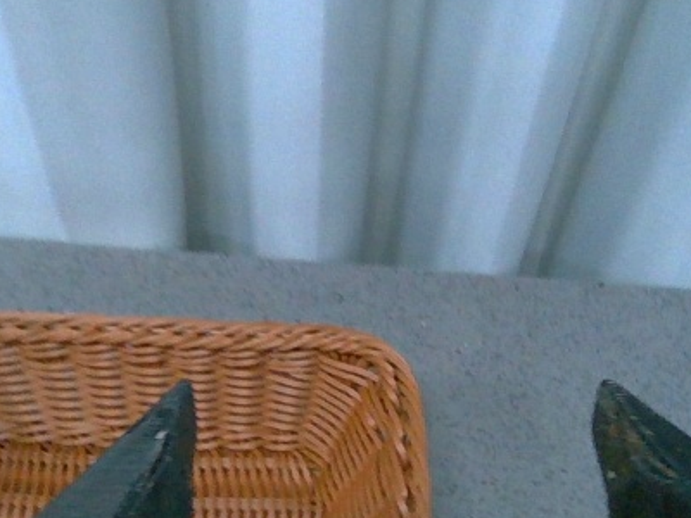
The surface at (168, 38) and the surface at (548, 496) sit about 30.5 centimetres from each other.
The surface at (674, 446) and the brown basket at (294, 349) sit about 23.7 centimetres from each other.
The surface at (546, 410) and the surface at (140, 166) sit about 27.0 centimetres from each other.
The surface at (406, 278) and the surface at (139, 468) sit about 38.5 centimetres from each other.
